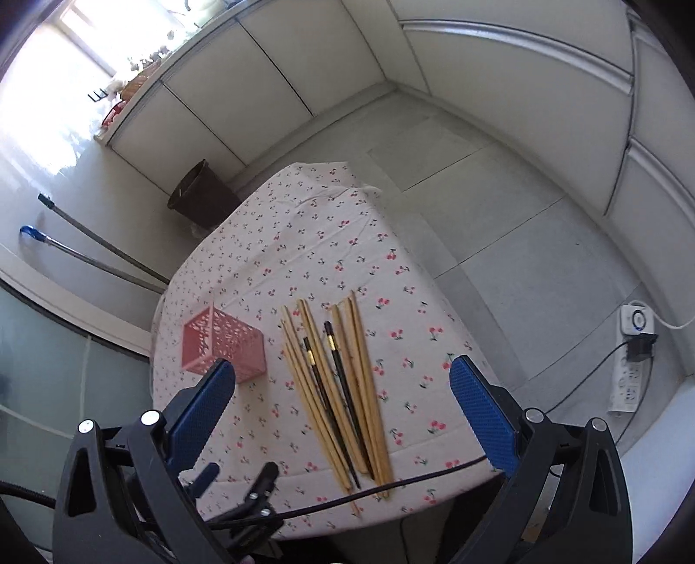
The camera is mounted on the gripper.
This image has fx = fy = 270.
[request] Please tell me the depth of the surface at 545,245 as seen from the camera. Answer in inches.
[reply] 18.8
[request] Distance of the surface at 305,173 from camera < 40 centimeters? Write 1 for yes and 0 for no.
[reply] 0
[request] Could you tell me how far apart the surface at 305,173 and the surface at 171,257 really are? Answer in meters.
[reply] 0.792
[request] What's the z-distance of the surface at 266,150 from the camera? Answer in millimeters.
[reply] 1149
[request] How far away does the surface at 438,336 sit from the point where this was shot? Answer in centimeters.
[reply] 26.9
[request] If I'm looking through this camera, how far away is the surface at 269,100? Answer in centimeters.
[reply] 94.9
